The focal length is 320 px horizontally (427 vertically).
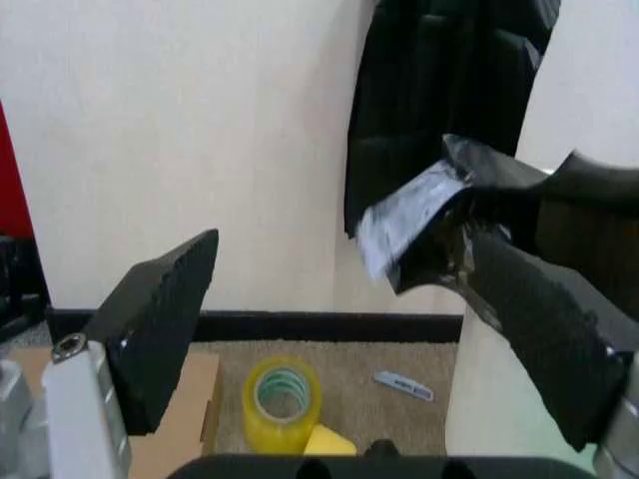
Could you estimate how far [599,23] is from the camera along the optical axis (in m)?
0.496

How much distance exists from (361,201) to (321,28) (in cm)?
19.1

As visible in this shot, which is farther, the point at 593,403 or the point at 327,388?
the point at 327,388

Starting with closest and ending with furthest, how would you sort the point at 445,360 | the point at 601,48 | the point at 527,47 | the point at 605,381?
the point at 605,381, the point at 527,47, the point at 601,48, the point at 445,360

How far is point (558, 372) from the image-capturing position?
8.6cm

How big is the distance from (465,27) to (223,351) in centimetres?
55.2

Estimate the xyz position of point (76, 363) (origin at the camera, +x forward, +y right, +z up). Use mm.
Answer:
(66, -50, -19)

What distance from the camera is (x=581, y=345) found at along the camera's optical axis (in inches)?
3.09

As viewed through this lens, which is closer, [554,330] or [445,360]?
[554,330]

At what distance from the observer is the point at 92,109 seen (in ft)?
1.471

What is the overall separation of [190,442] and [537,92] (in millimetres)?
645

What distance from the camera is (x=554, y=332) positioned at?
0.285ft

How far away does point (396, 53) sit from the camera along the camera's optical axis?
42.5 cm

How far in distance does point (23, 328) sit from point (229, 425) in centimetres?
39.4

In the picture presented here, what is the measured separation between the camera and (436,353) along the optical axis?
0.668 m

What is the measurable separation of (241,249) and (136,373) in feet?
1.614

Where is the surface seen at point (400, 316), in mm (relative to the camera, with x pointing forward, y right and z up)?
(660, 166, -114)

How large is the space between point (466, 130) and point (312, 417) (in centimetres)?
39.8

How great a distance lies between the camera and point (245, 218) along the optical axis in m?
0.538

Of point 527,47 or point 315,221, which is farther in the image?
point 315,221

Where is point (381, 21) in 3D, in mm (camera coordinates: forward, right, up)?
(395, 77, 203)

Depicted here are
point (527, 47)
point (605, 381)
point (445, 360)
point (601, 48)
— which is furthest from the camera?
point (445, 360)

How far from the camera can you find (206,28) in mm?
432
